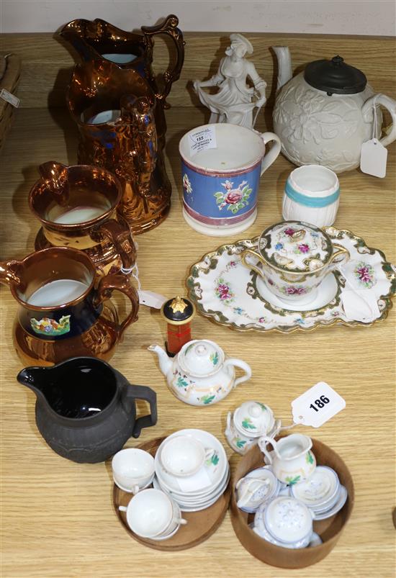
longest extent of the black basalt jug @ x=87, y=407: 127 millimetres
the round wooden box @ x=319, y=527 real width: 107 millimetres
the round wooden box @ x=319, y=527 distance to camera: 823 millimetres
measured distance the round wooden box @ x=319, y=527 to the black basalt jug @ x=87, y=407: 234 millimetres
